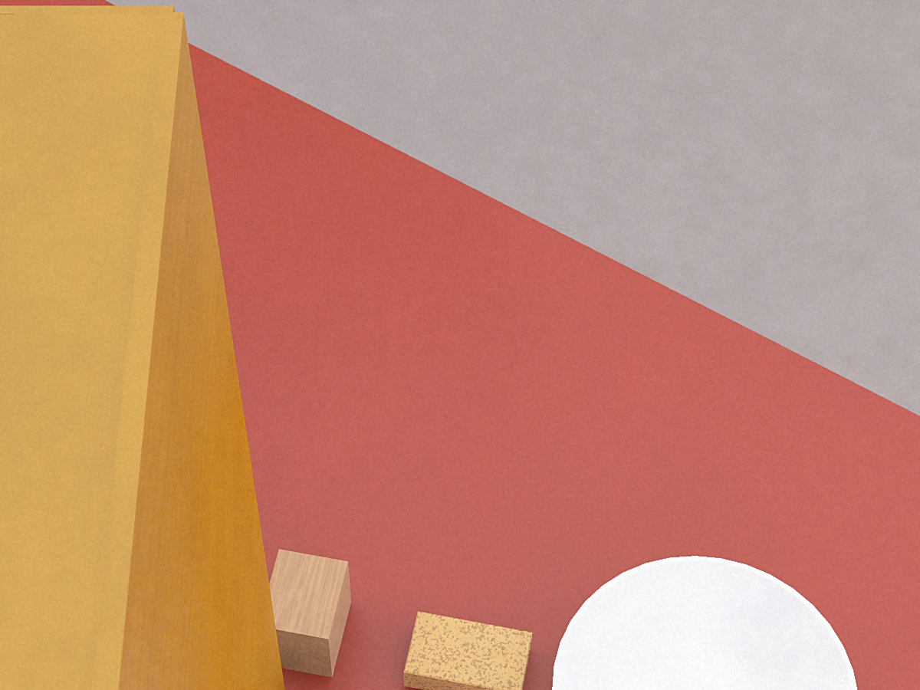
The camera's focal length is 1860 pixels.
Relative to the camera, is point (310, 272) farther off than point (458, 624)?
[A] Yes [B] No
A
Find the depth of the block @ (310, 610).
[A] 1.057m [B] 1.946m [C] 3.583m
A
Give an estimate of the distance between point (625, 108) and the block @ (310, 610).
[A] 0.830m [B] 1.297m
B
